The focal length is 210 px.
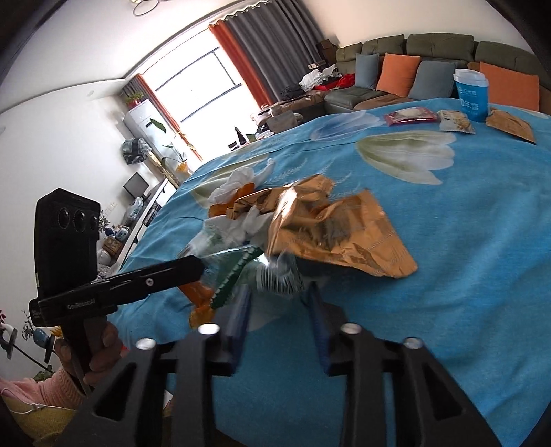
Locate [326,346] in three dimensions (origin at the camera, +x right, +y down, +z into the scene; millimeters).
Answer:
(18, 39, 68)

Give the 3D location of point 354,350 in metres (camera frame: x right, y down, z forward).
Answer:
(0.027, 0.039, 0.062)

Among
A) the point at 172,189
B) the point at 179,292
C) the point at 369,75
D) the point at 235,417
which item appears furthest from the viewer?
the point at 172,189

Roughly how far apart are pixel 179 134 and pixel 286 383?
3.96 metres

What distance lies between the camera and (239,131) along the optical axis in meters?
1.59

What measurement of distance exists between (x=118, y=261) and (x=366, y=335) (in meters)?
2.06

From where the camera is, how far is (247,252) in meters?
0.14

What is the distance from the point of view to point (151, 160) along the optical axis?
8.892ft

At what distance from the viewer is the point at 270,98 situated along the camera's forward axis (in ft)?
9.75

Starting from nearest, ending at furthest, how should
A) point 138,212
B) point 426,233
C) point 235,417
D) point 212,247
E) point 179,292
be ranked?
point 235,417 < point 426,233 < point 212,247 < point 179,292 < point 138,212

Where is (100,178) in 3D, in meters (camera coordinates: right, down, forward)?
(-2.181, -0.737, 1.849)

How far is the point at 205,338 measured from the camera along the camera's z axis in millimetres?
69

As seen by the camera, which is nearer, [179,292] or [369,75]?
[179,292]

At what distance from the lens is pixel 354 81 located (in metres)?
1.69

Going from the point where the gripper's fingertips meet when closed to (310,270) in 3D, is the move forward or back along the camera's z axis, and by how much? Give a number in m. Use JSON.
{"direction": "forward", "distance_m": 0.022}

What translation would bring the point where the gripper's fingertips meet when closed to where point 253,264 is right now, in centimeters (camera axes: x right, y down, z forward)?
(-1.7, -1.9, 0.6)

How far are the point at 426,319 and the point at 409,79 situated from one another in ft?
5.67

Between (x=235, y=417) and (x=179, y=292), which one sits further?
(x=179, y=292)

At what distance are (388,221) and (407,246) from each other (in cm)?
2.3

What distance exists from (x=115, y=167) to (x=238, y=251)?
123.12 inches

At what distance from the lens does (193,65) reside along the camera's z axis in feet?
8.44

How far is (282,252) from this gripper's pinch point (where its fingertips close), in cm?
2.8

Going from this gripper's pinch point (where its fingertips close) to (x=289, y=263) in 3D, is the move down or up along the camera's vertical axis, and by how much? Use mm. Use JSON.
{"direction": "up", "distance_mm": 22}

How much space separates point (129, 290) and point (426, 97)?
160.0 cm

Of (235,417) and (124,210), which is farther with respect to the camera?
(124,210)

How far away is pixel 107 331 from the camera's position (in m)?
0.13

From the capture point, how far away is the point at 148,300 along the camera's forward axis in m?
0.22
